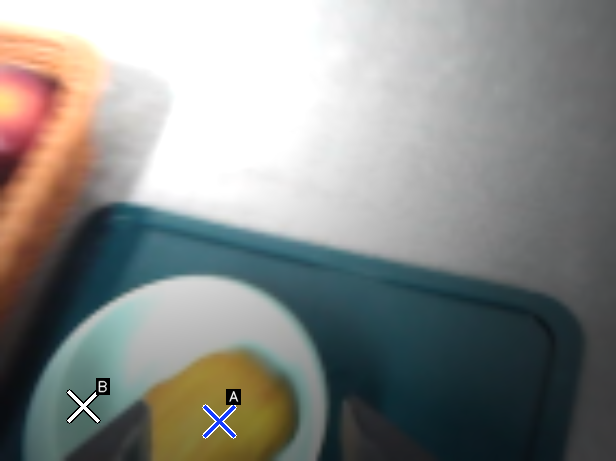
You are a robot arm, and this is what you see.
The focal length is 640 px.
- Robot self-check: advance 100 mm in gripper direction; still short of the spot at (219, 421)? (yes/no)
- Yes
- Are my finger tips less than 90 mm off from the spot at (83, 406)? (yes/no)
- No
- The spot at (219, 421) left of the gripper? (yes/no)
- Yes
